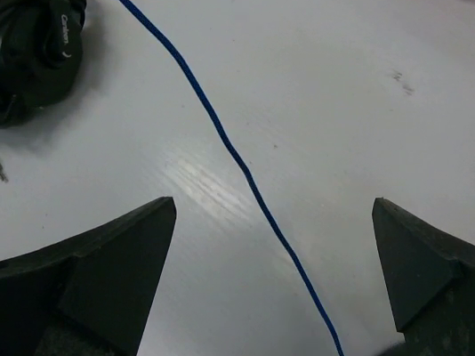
Query: What is the forward (approach-axis) distance from the jaw tips to the black headphones?
a. 16.8 cm b. 29.7 cm
Result: a. 16.8 cm
Query: Gripper needs to go left or right to reach the black headphones?
a. right b. left
Result: b. left
